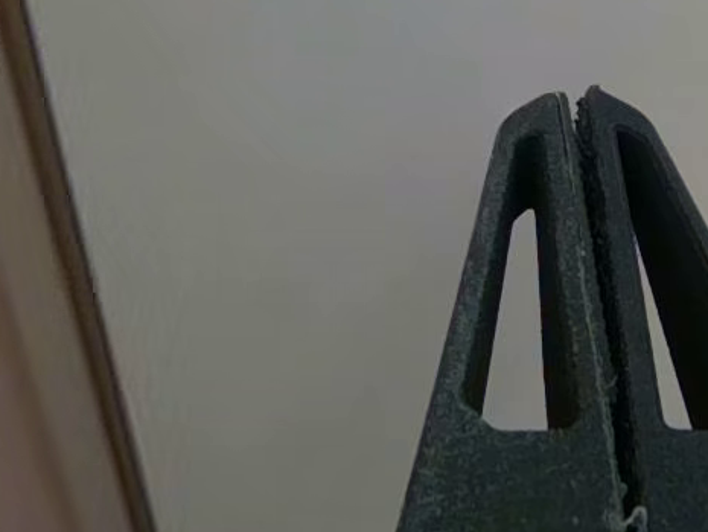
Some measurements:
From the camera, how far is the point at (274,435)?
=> Roughly 77.4 centimeters from the viewpoint.
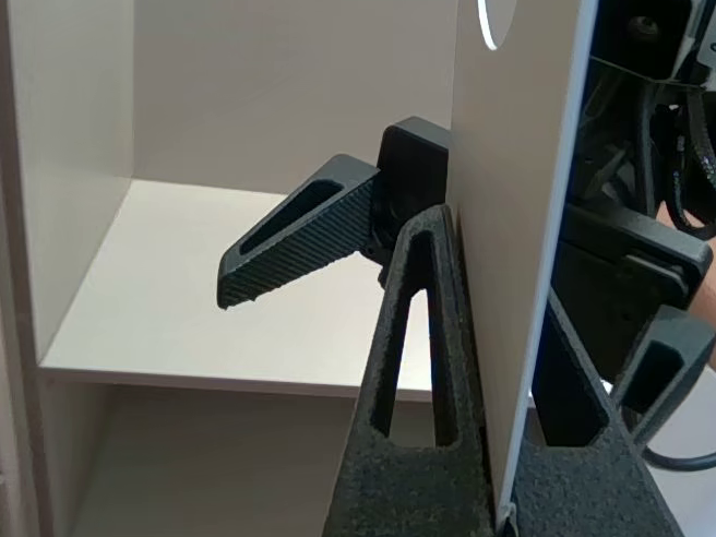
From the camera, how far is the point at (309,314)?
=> Roughly 85.3 centimeters from the viewpoint.
